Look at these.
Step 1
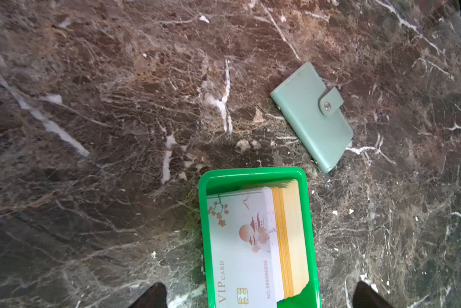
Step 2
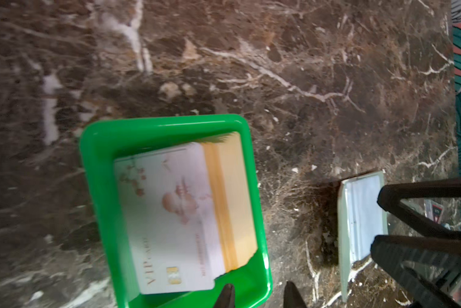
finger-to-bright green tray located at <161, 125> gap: 3.9in
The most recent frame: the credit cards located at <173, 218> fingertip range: 2.8in
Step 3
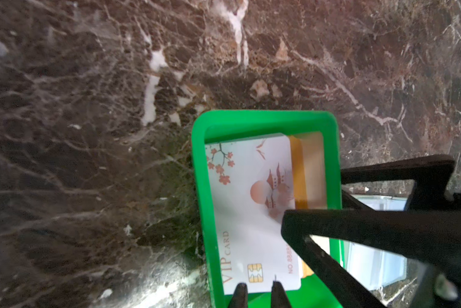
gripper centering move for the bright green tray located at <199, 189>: left: 1.0in, then up: 1.6in
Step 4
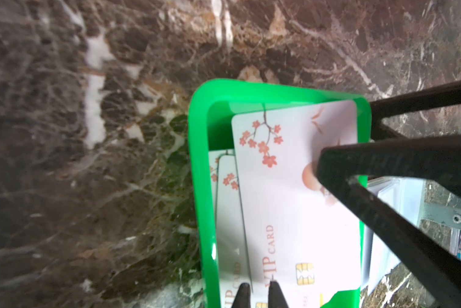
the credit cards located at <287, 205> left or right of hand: right
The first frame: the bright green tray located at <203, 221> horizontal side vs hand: left
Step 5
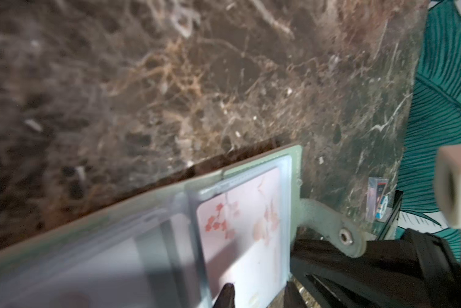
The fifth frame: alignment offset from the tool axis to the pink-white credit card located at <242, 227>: left: 0.2in, then up: 0.8in
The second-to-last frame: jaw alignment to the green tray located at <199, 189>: left: 0.7in, then up: 2.1in
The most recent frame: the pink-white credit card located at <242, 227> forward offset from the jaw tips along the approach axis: 0.8in
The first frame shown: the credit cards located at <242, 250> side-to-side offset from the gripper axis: left: 0.4in
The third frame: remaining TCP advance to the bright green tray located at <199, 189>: 0.8in
